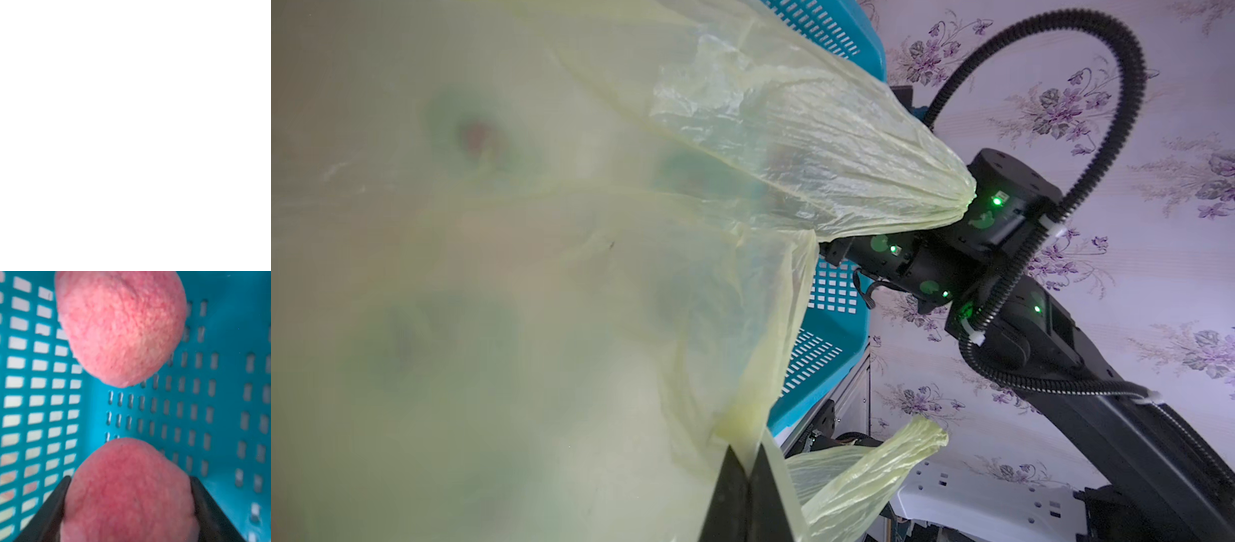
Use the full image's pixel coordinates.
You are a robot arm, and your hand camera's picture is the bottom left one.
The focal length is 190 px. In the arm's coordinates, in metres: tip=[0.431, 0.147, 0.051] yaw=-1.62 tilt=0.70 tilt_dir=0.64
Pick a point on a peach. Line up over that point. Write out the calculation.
Peach: at (128, 503)
Spot straight below the gripper: (130, 487)
Offset right in the picture ≈ 0.013 m
Offset up in the picture ≈ 0.008 m, ignoring height (the point only appears below the landing spot because of the viewpoint)
Picture right, in the arm's axes = (cos(yaw), sin(yaw)) = (cos(-1.62), sin(-1.62)) = (-0.049, -0.999)
Picture up, in the arm's axes = (-sin(yaw), cos(yaw)) = (0.999, -0.049)
Move = offset right × picture right + offset up × picture up = 0.013 × (-0.049, -0.999) + 0.008 × (0.999, -0.049) = (0.007, -0.013) m
Target = tip + move = (0.431, 0.147) + (0.007, -0.013) = (0.438, 0.134) m
Distance to move = √(0.007² + (-0.013)²) = 0.015 m
Already lined up (within 0.02 m)? 0.015 < 0.02, so yes
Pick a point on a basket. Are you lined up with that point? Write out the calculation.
Basket: at (265, 417)
Spot straight below the gripper: (130, 487)
Offset right in the picture ≈ 0.061 m
Offset up in the picture ≈ 0.033 m
Picture right, in the arm's axes = (cos(yaw), sin(yaw)) = (cos(-1.62), sin(-1.62)) = (-0.049, -0.999)
Picture up, in the arm's axes = (-sin(yaw), cos(yaw)) = (0.999, -0.049)
Move = offset right × picture right + offset up × picture up = 0.061 × (-0.049, -0.999) + 0.033 × (0.999, -0.049) = (0.030, -0.063) m
Target = tip + move = (0.431, 0.147) + (0.030, -0.063) = (0.461, 0.084) m
Distance to move = √(0.030² + (-0.063)²) = 0.070 m
Lined up (within 0.02 m)? 0.070 ≥ 0.02, so no
